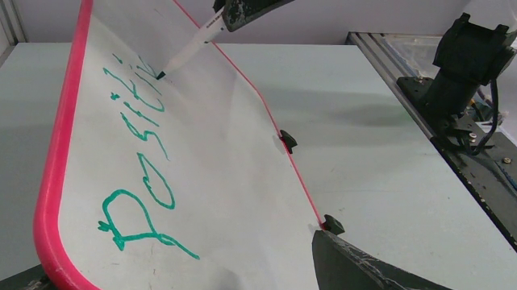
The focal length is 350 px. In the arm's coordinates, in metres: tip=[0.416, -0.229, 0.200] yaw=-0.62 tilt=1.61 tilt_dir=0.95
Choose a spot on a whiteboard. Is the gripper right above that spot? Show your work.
Whiteboard: pixel (176, 217)
Going straight down, the gripper lands at: (211, 256)
Gap right in the image ≈ -0.016 m
Gap up in the image ≈ 0.012 m
Image right, in the arm's axes = (cos(yaw), sin(yaw)) = (cos(-0.62), sin(-0.62)) = (0.814, -0.581)
Image up, in the arm's axes = (-sin(yaw), cos(yaw)) = (0.581, 0.814)
Move = gap right * image right + gap up * image up = -0.016 * (0.814, -0.581) + 0.012 * (0.581, 0.814) = (-0.006, 0.019) m
New position = tip + move = (0.416, -0.229) + (-0.006, 0.019) = (0.410, -0.210) m
Length of the move = sqrt((-0.006)^2 + 0.019^2) = 0.01992 m
Lined up (within 0.02 m)? 0.01992 < 0.02, so yes
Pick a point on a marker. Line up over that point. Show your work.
Marker: pixel (214, 27)
Going straight down, the gripper lands at: (211, 256)
Gap right in the image ≈ 0.001 m
Gap up in the image ≈ 0.141 m
Image right, in the arm's axes = (cos(yaw), sin(yaw)) = (cos(-0.62), sin(-0.62)) = (0.814, -0.581)
Image up, in the arm's axes = (-sin(yaw), cos(yaw)) = (0.581, 0.814)
Move = gap right * image right + gap up * image up = 0.001 * (0.814, -0.581) + 0.141 * (0.581, 0.814) = (0.083, 0.114) m
New position = tip + move = (0.416, -0.229) + (0.083, 0.114) = (0.499, -0.115) m
Length of the move = sqrt(0.083^2 + 0.114^2) = 0.141 m
Lined up to begin with (within 0.02 m)? 0.141 >= 0.02, so no
